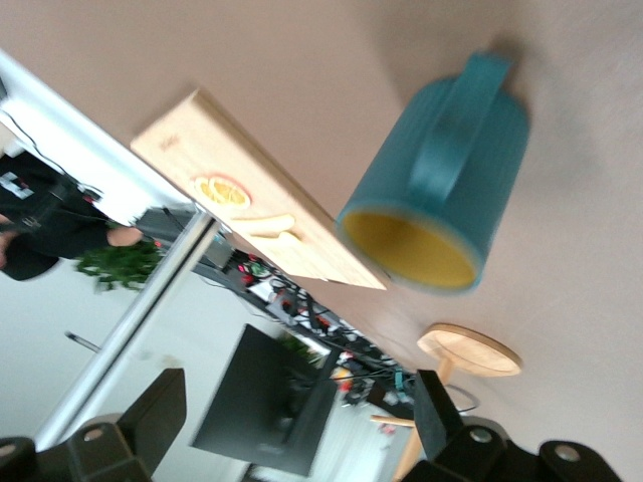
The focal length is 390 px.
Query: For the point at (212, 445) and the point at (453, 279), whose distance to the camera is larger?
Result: the point at (212, 445)
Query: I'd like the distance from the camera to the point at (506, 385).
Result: 69.3 centimetres
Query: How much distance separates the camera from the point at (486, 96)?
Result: 18.1 centimetres
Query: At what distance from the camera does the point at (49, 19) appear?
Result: 37.9 centimetres
